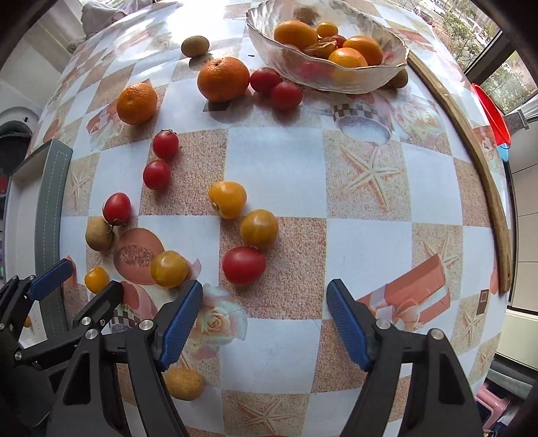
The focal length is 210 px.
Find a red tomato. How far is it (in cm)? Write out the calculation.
Pixel: (243, 264)
Edge pixels: (222, 266), (265, 266)
Apparent span = 265 - 222 = 43 px
Physical span ≈ 2.4 cm
Distance = focal length * physical span / apparent span = 210 * 2.4 / 43 = 11.7 cm
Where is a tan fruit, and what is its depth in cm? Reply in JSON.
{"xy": [184, 383], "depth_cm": 10.2}
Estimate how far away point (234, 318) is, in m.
0.124
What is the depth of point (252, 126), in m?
0.135
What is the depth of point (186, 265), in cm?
12.1
